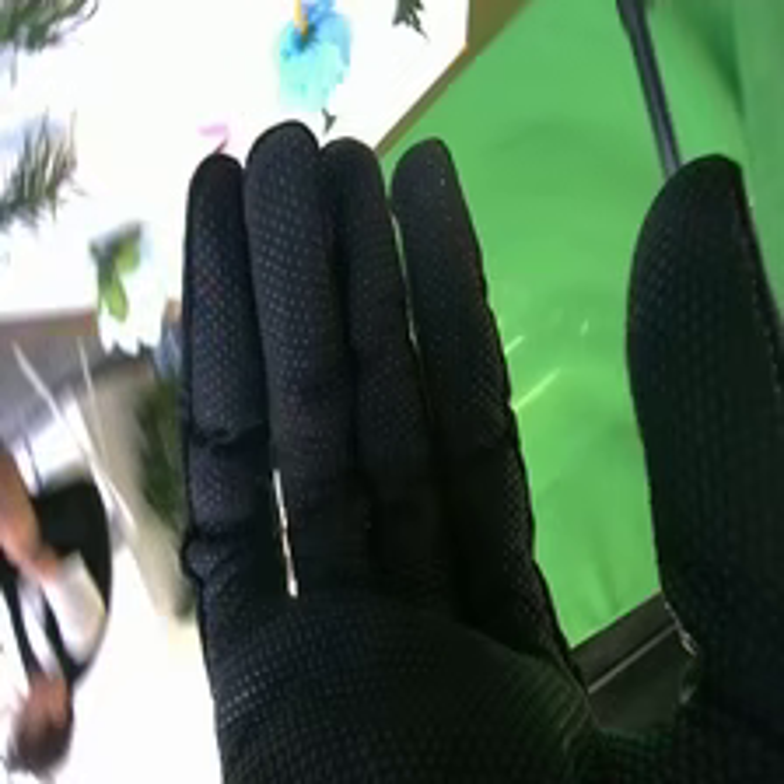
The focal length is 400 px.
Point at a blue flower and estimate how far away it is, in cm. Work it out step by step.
Location: (313, 61)
Opposite edges: (281, 61), (348, 61)
Apparent size = 348 - 281 = 67 px
Physical size ≈ 3.6 cm
Depth = focal length · physical size / apparent size = 400 · 3.6 / 67 = 21.5 cm
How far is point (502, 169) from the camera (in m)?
1.318
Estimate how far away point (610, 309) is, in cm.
132.5
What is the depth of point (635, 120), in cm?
119.7
